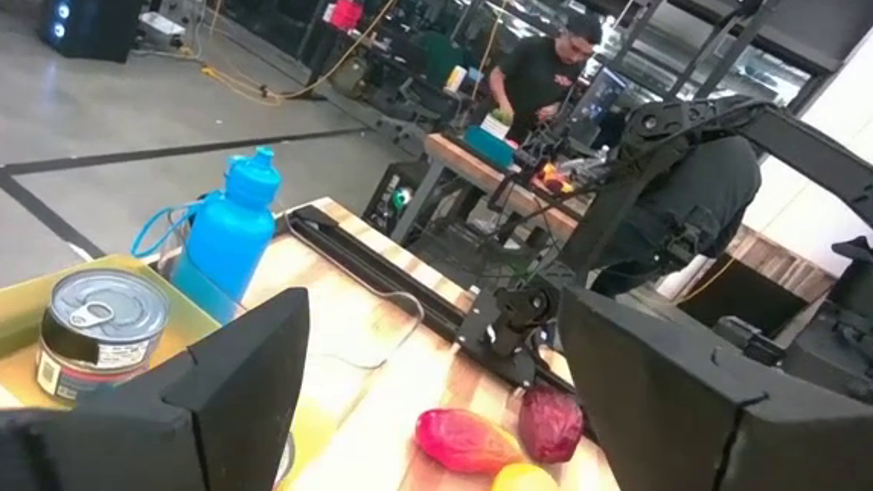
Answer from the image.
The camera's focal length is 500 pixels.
[request] From the fingertips, how far forward (along the gripper axis) is the tin can in cm?
[reply] 20.5 cm
[request] In this picture, the tin can is left of the gripper or right?
[reply] left
[request] How much higher or lower than the tool line is the tin can, as seen by the wrist camera in cm?
[reply] down by 14.8 cm
